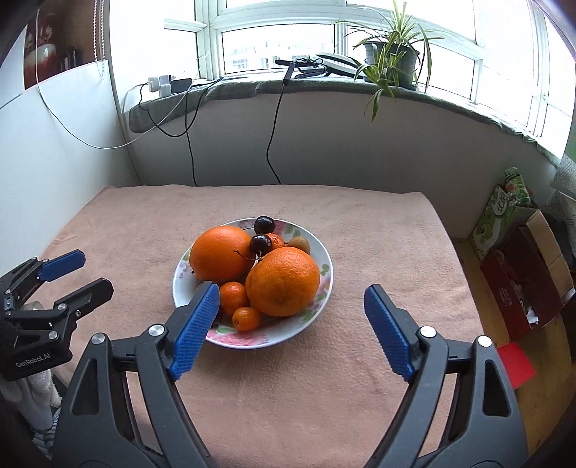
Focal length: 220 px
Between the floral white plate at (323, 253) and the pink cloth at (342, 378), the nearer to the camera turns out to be the pink cloth.
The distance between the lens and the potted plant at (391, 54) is 281 millimeters.
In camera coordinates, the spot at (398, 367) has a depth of 63 millimeters.
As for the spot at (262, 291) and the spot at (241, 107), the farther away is the spot at (241, 107).
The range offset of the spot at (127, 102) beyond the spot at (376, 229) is 157 millimeters.
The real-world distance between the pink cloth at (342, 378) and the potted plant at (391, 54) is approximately 490 millimeters.
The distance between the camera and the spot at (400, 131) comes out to 444 millimeters.
